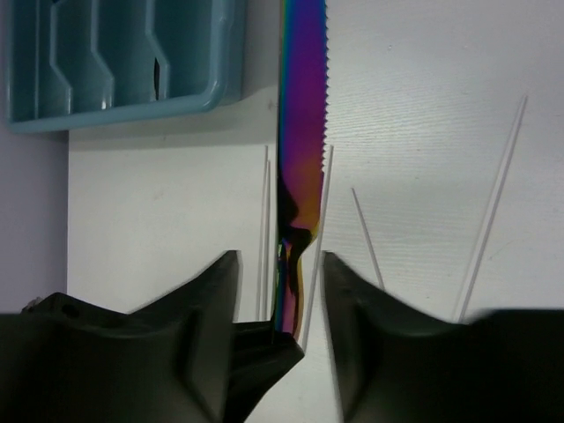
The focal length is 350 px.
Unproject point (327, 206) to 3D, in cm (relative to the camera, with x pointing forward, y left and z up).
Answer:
(36.7, -5.1, 0.4)

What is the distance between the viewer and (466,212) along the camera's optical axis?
0.295m

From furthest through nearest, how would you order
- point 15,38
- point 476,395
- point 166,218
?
point 15,38 > point 166,218 > point 476,395

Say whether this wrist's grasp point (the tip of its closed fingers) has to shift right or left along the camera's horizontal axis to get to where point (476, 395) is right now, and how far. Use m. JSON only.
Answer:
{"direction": "right", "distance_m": 0.019}

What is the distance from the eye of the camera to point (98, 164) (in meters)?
0.607

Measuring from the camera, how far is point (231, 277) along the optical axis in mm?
116

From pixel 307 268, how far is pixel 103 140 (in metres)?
0.441

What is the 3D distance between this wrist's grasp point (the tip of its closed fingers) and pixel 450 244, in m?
0.215

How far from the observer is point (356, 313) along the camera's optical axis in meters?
0.079

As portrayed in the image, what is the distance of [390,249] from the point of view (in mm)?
331

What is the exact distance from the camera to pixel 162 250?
1.686 feet

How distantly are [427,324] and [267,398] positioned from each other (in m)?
0.399

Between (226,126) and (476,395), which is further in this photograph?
(226,126)

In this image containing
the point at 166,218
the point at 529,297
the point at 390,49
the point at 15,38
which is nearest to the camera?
the point at 529,297

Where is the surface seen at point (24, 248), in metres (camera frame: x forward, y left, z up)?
(0.642, 0.477, -0.071)

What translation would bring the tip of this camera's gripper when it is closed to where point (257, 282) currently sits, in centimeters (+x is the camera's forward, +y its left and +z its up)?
(26.8, 2.5, -6.6)

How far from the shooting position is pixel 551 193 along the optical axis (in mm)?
263

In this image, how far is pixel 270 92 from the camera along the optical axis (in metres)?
0.405

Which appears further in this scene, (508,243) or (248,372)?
(508,243)

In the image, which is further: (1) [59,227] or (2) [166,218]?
(1) [59,227]

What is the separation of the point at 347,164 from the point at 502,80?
0.147 m

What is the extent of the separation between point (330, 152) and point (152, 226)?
305mm

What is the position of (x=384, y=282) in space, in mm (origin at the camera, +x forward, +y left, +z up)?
(334, -102, -70)

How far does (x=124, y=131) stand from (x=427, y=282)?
1.640 ft

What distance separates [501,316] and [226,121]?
43.7 centimetres

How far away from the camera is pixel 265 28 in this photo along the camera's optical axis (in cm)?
40.8

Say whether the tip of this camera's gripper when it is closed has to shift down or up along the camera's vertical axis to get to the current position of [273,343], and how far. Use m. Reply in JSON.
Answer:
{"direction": "down", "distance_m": 0.050}
